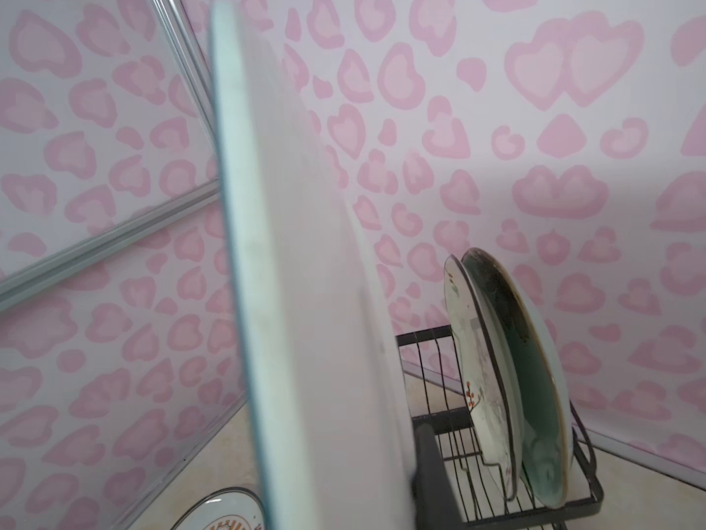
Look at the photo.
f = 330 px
- depth gap point (227, 351) vs point (139, 282) (cm): 15
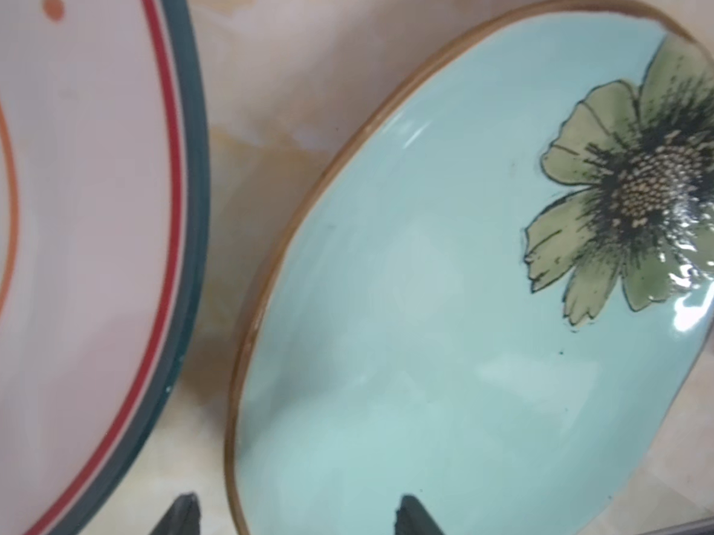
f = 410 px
- depth gap point (373, 411) vs point (3, 532) (cm): 5
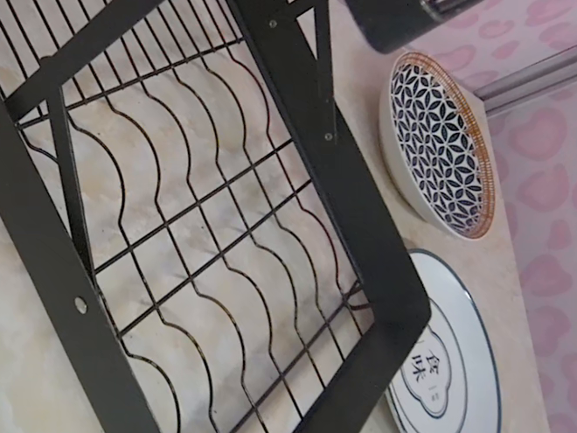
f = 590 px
- depth gap point (186, 260) vs point (146, 417) (cm): 13
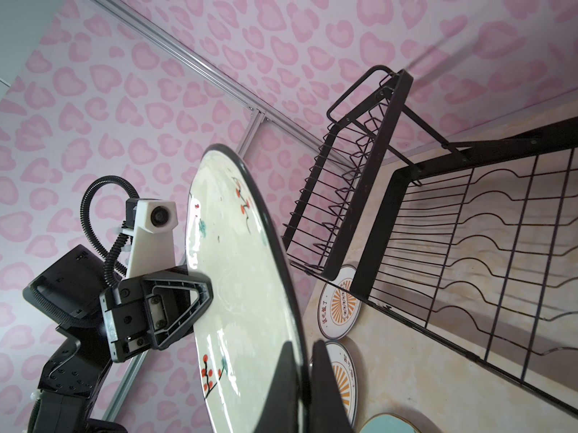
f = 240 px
- depth gap point (574, 84) vs point (268, 355) (cm): 22
